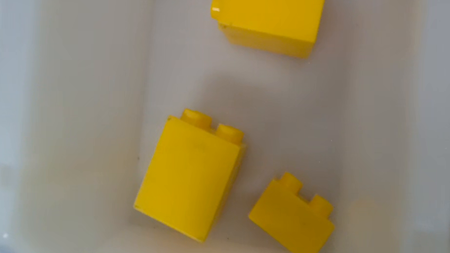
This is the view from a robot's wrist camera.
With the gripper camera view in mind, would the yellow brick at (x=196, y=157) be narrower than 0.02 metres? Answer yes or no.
no
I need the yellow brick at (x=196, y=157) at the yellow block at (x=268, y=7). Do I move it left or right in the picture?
right
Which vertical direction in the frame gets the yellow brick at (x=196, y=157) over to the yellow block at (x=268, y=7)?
up
